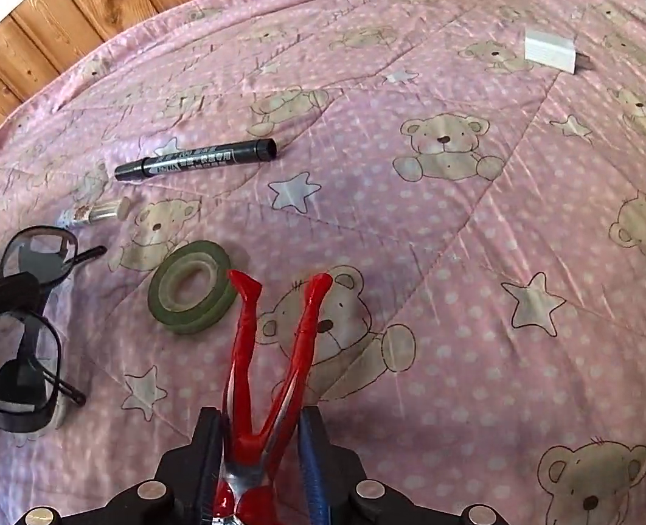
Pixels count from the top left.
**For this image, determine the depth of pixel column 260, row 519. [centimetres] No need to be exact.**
approx. 10 cm

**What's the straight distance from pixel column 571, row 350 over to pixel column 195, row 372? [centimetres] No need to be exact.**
approx. 16 cm

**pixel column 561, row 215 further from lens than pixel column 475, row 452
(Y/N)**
Y

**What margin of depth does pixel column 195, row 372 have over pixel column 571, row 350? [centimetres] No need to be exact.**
approx. 3 cm

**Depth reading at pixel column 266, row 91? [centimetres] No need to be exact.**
approx. 27 cm

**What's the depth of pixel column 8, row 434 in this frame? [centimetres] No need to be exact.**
approx. 15 cm

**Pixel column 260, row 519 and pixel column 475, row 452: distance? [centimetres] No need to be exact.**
approx. 8 cm

